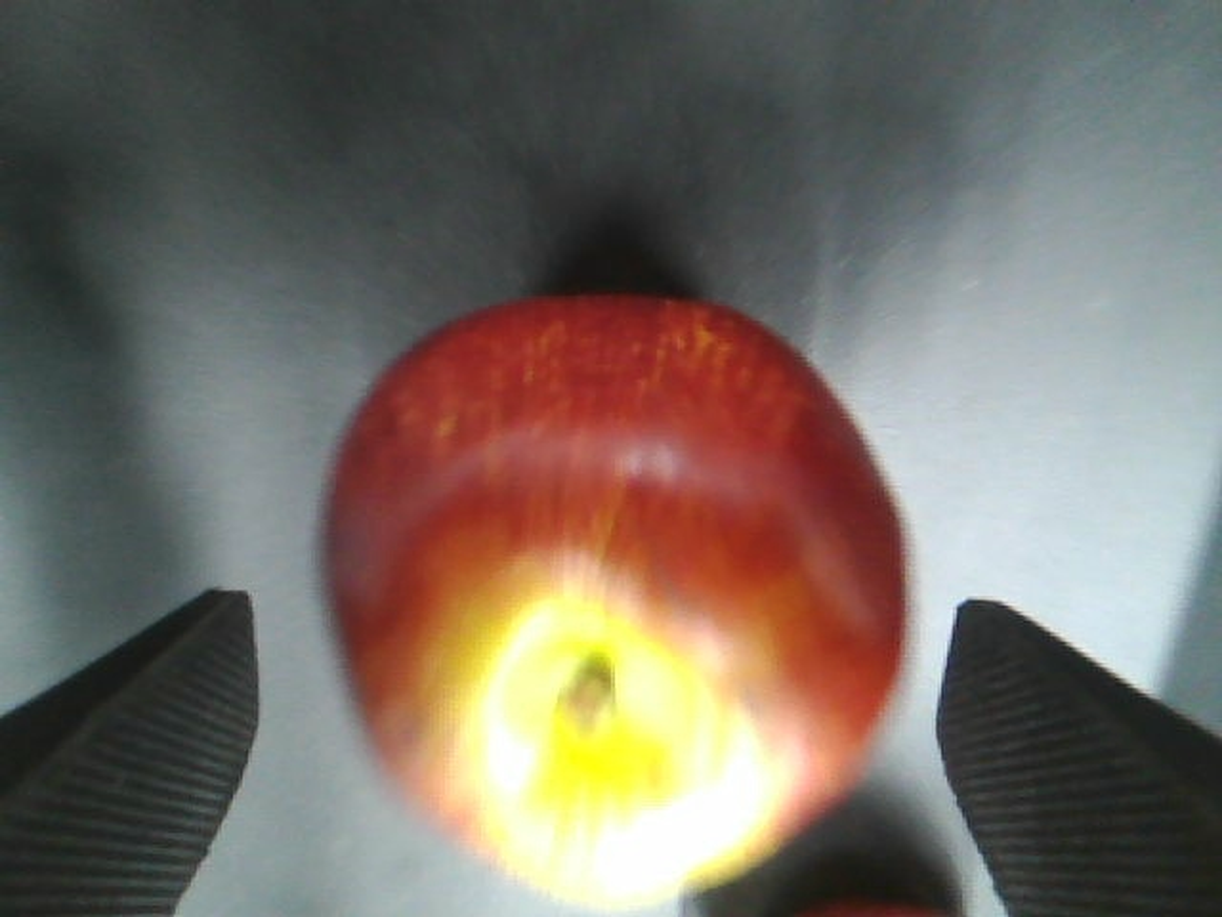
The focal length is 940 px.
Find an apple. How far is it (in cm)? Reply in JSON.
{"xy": [617, 558], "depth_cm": 10.2}
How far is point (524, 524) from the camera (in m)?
0.10
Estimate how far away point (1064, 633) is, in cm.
20.1
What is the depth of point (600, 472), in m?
0.10
